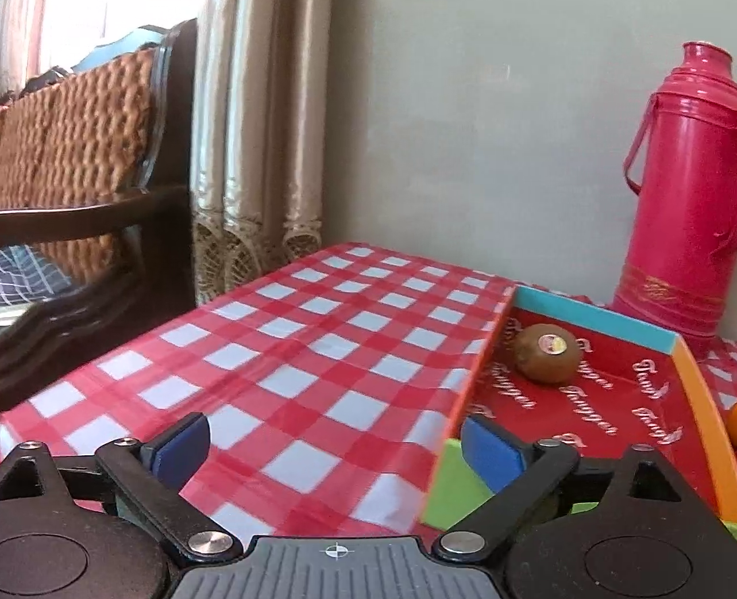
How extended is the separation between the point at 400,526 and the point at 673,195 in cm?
42.9

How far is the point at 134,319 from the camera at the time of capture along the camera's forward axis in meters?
0.659

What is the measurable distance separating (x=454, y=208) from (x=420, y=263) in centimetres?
11.0

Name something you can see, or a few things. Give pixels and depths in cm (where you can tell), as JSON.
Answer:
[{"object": "kiwi", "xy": [547, 353], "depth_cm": 31.1}, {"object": "dark wooden chair", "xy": [50, 229], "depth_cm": 45.8}, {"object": "box", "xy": [711, 436]}]

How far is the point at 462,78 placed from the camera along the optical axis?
22.30 inches

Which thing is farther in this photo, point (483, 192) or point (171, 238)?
point (171, 238)

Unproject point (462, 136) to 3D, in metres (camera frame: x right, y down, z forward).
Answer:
(0.142, -0.241, 0.595)

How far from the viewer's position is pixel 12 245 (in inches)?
16.10

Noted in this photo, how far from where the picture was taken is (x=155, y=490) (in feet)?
0.230

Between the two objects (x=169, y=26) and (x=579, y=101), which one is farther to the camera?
(x=169, y=26)

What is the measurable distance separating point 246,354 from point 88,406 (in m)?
0.133

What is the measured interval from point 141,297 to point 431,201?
0.513 metres

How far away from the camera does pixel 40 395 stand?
23.7cm

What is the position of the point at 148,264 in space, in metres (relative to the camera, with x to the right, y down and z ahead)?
(-0.376, -0.064, 0.669)

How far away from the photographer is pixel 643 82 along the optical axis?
45.0cm

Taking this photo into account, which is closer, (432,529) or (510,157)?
(432,529)

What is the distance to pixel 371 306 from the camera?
443mm

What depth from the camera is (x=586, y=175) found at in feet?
1.742
